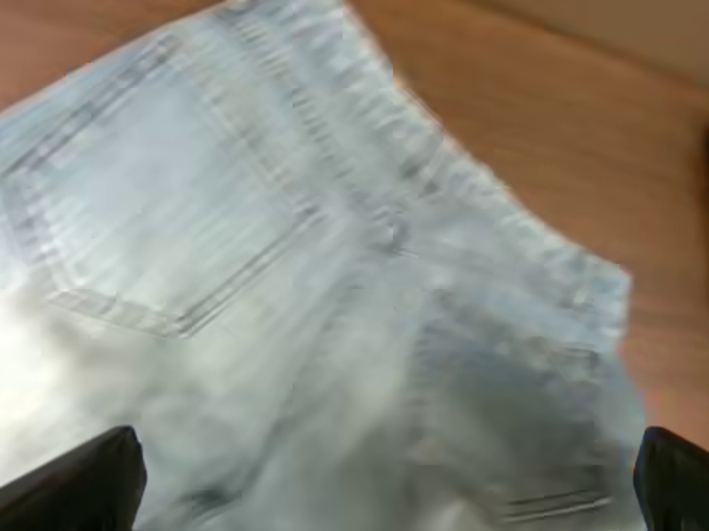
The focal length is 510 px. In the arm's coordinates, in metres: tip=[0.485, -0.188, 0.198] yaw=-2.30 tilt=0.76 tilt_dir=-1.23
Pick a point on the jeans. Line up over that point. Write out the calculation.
Jeans: pixel (216, 261)
Where the gripper would land: (236, 396)
Offset right in the picture ≈ -0.016 m
Offset up in the picture ≈ 0.075 m
Picture right, in the arm's axes = (cos(yaw), sin(yaw)) = (cos(-2.30), sin(-2.30)) = (-0.666, -0.746)
Picture up, in the arm's axes = (-sin(yaw), cos(yaw)) = (0.746, -0.666)
Move = offset right · picture right + offset up · picture up = -0.016 · (-0.666, -0.746) + 0.075 · (0.746, -0.666) = (0.067, -0.038) m
Goal = tip + move = (0.485, -0.188) + (0.067, -0.038) = (0.552, -0.226) m
Distance to move = √(0.067² + (-0.038)²) = 0.077 m
Lined up to begin with (within 0.02 m)? 0.077 ≥ 0.02, so no
